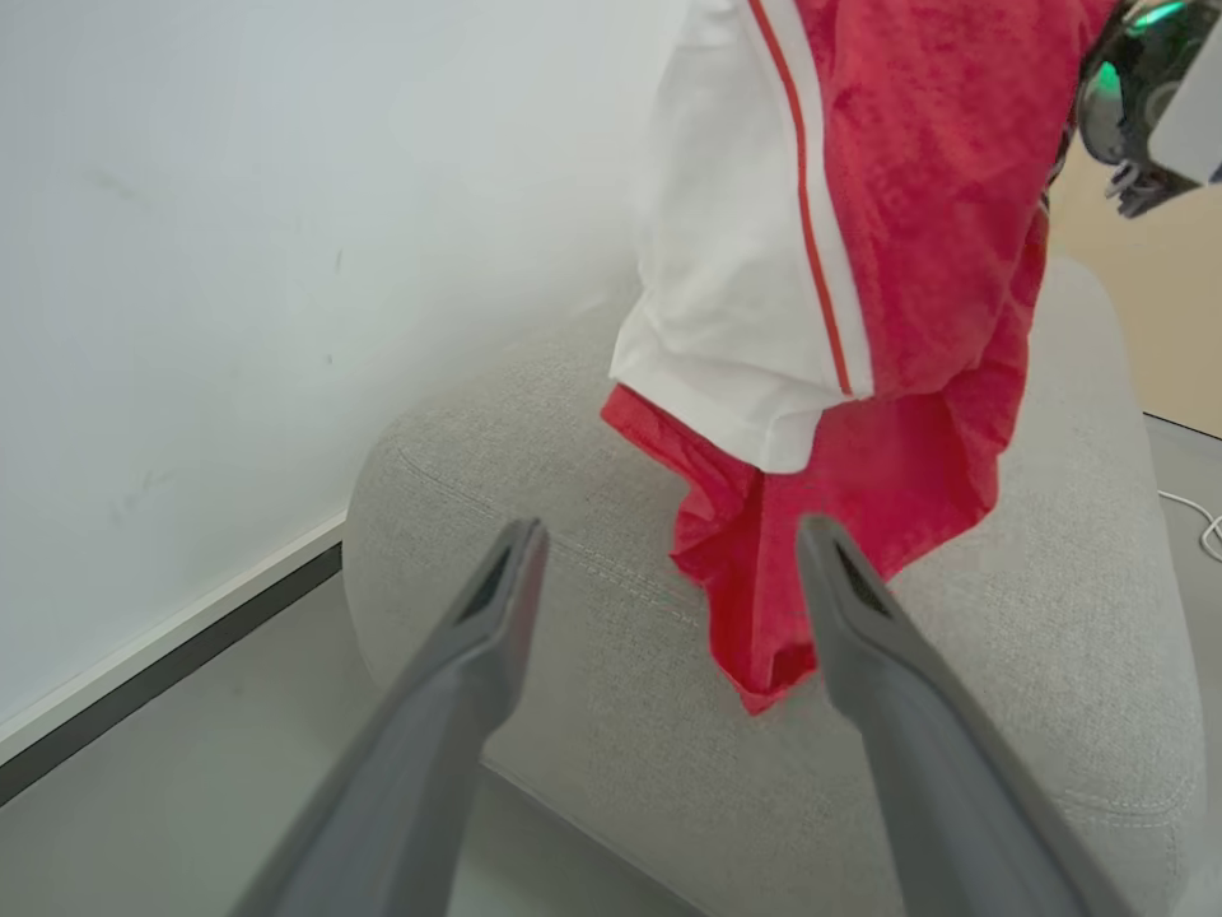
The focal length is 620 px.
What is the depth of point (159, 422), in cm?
49.6
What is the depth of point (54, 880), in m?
0.448
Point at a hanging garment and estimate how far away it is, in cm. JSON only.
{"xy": [862, 256], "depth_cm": 20.4}
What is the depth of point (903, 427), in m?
0.269
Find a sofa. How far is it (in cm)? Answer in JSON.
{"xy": [1053, 664], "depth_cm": 32.1}
